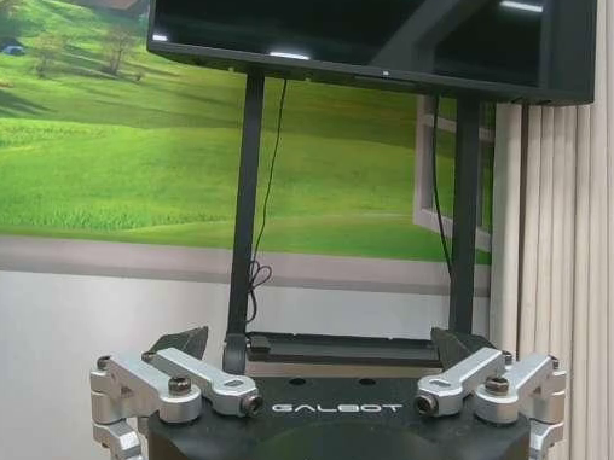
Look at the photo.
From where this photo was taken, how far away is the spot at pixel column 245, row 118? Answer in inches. ~40.9 inches
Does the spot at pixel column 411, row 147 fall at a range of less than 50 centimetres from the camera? No
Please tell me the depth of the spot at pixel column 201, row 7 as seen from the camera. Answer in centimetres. ~91.6 centimetres
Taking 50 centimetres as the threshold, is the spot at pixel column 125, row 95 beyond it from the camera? Yes
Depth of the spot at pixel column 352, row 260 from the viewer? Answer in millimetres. ~1185 millimetres
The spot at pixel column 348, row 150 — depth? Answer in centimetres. ~120.2 centimetres
